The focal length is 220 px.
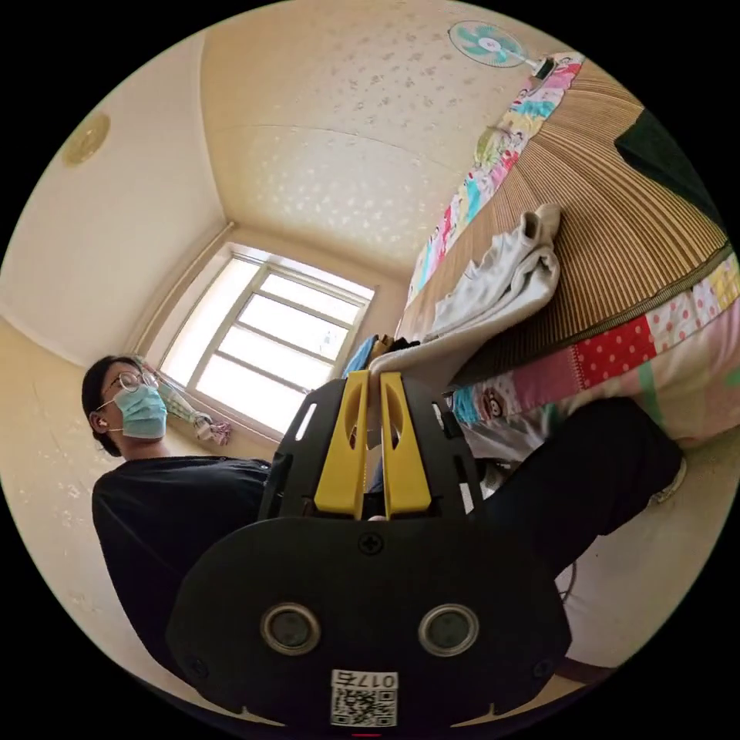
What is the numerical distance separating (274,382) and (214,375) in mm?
706

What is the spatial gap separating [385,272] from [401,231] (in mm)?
588

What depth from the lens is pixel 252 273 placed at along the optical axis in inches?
95.33

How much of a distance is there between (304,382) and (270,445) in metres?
0.711

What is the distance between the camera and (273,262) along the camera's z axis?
2375mm

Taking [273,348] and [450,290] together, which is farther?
[273,348]

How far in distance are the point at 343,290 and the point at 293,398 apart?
136.0cm

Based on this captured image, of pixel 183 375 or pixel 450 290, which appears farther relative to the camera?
pixel 183 375

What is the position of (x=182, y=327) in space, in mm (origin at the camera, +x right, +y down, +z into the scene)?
(-2362, -639, 2050)

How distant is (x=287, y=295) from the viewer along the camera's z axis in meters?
2.373

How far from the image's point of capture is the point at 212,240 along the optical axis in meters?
2.055

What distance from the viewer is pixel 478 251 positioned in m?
0.638

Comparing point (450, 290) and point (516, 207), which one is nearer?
point (516, 207)

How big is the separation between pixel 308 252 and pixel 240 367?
1530mm

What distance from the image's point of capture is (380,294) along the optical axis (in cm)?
227.9

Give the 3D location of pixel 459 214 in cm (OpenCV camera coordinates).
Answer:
(52.8, -99.3, 103.7)

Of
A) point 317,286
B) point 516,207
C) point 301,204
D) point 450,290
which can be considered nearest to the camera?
point 516,207

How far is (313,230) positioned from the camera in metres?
2.053

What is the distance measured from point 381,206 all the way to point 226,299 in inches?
82.85

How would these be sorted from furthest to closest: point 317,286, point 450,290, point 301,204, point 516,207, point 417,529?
point 317,286, point 301,204, point 450,290, point 516,207, point 417,529

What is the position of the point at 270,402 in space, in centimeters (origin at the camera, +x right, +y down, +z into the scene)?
(-103.0, 24.2, 205.1)

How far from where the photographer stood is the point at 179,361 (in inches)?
76.66

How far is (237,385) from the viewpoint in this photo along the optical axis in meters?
2.021
